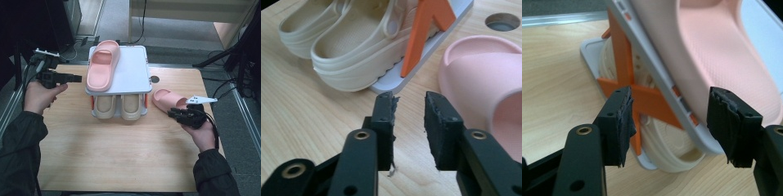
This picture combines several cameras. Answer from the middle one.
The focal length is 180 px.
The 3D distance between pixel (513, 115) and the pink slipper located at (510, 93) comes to 8.1 cm.
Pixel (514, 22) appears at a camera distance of 28.5 cm.
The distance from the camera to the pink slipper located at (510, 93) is 12.0 cm.
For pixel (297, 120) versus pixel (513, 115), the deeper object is pixel (297, 120).
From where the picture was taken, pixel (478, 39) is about 21.2 cm away.
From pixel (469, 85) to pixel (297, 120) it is 22.1 cm.
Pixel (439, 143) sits 8.0 cm from the camera.
